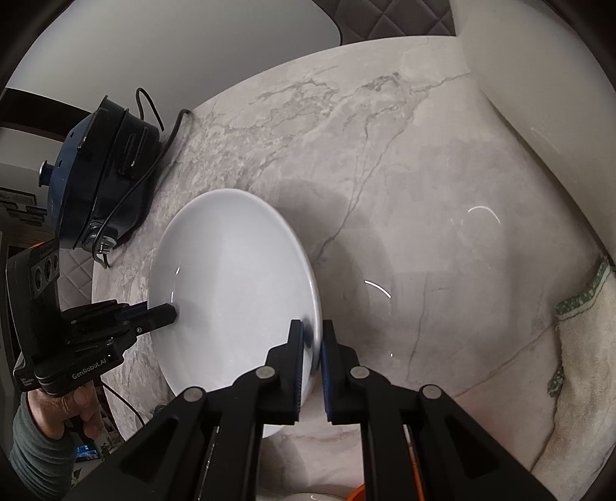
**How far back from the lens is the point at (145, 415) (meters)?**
Its depth is about 0.299 m.

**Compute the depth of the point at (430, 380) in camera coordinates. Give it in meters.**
Estimated at 0.127 m.

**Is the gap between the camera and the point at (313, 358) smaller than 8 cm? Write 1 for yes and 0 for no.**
0

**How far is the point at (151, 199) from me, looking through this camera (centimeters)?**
The point at (151, 199) sits about 31.2 cm away.

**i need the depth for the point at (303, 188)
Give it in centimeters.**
It's about 18.5 cm away.

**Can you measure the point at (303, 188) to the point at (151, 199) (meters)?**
0.289 m

